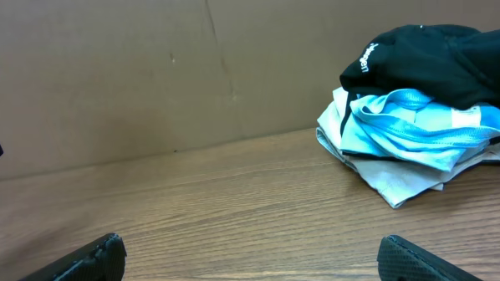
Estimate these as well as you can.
end effector line-up move for the garment at <451, 61>	Right by 22cm, up by 4cm.
lateral correction for the cloth at <406, 128>	Right by 18cm.
